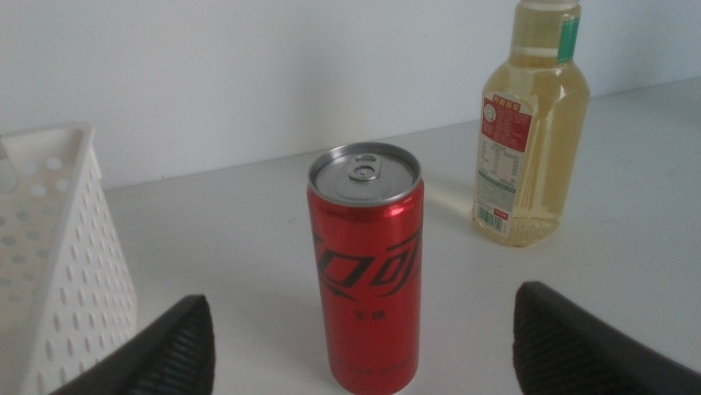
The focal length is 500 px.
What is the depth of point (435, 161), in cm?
53.0
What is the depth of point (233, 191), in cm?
50.0
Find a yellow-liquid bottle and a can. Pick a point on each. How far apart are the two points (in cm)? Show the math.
Yellow-liquid bottle: pixel (537, 89), depth ~ 34.0 cm
Can: pixel (366, 182), depth ~ 22.4 cm
Difference in the image plane ~ 13.8 cm
Depth difference = 34.0 - 22.4 = 11.6 cm
Total distance = sqrt(difference in the image plane**2 + depth difference**2) = sqrt(13.8**2 + 11.6**2) = 18.0 cm
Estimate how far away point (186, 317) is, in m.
0.10
